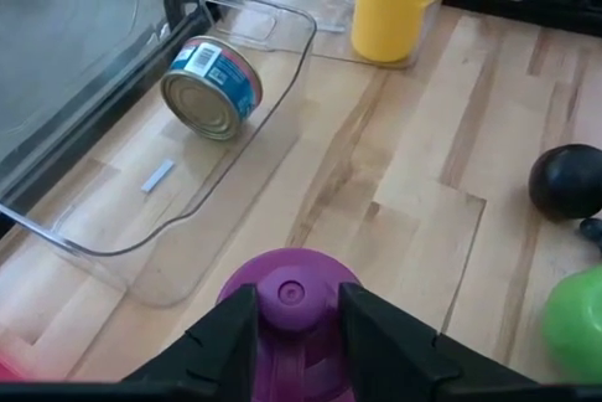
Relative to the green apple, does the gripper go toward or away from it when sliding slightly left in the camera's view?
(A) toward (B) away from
B
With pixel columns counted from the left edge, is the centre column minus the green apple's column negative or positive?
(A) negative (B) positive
A
